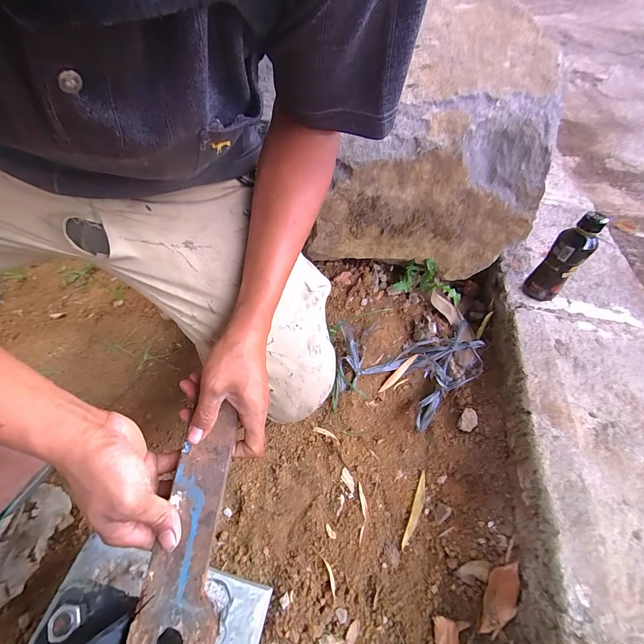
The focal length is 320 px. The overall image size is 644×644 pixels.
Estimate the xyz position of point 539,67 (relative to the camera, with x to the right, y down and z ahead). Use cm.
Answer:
(29.7, -34.8, 43.2)

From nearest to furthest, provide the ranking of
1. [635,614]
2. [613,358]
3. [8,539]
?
[635,614] < [8,539] < [613,358]

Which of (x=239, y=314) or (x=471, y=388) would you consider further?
(x=471, y=388)

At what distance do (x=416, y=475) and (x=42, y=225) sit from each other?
54.2cm

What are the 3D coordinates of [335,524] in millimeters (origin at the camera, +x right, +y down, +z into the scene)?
(18, 269, 420)

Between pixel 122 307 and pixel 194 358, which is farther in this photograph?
pixel 122 307

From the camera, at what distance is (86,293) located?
0.77 metres

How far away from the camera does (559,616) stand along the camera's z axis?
0.30 m

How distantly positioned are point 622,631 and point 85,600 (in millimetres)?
487

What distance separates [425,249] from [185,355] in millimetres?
479

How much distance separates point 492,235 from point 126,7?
527 millimetres

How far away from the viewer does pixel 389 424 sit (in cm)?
50.4

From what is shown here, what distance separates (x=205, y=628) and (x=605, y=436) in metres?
0.49

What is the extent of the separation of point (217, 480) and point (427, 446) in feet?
1.04

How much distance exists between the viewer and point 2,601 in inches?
15.18

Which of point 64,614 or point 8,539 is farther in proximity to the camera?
point 8,539

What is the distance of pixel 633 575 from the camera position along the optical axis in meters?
0.32

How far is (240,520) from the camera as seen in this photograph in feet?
1.39

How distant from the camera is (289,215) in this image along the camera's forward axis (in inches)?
13.06

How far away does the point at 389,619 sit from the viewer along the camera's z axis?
1.223ft

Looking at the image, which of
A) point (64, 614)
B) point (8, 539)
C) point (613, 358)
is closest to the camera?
point (64, 614)

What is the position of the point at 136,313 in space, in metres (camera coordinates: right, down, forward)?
(-0.397, -0.019, 0.677)

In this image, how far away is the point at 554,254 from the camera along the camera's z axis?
19.58 inches
